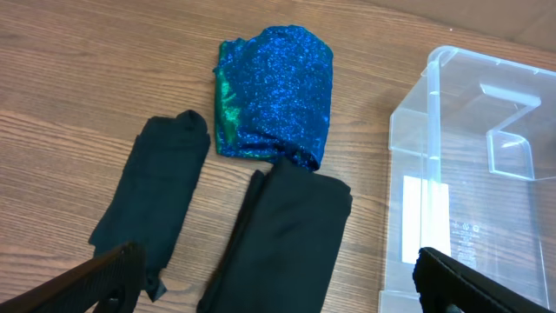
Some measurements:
how wide would u say the sparkly blue cloth near (273,70) is 16.0 cm, roughly.
Which is nearer to the camera, would you say: the black cloth near (142,220) or the container? I'd say the black cloth.
Estimate the distance between the camera and the sparkly blue cloth near (273,70). I'd estimate 37.7 cm.
